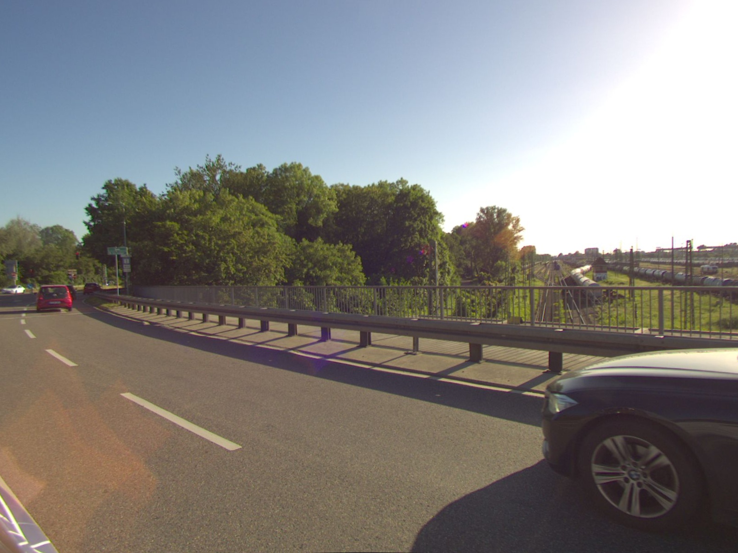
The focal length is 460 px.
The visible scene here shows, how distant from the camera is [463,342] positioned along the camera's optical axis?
8872mm

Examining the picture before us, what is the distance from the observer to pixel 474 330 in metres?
7.31

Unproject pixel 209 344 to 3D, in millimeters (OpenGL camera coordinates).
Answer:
(-3674, -1523, -10601)

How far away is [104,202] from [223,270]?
85.9 feet

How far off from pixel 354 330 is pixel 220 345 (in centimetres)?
314

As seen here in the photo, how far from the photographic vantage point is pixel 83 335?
12.9 m

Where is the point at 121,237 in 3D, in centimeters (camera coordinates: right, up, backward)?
(-2443, 377, -4527)

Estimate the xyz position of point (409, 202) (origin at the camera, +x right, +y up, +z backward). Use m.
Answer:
(5.86, 10.39, -66.78)

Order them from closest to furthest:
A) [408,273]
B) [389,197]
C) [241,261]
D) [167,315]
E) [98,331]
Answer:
1. [98,331]
2. [167,315]
3. [241,261]
4. [408,273]
5. [389,197]

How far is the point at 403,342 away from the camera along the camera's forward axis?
9.04 m

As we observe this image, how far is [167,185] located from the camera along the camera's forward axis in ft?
191

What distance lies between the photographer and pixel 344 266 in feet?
157

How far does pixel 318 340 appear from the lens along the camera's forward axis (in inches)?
397

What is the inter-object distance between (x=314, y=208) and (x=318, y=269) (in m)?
21.6

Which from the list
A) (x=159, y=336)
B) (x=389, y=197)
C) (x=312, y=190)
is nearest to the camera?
(x=159, y=336)

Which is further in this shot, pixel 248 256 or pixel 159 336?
pixel 248 256

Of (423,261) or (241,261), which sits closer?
(241,261)

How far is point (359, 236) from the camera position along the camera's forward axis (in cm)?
7114

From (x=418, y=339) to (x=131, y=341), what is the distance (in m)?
6.91

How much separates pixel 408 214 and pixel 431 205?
265 inches

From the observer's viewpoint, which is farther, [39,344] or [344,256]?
[344,256]

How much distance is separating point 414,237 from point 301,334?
5396 centimetres

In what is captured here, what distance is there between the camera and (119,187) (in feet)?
183
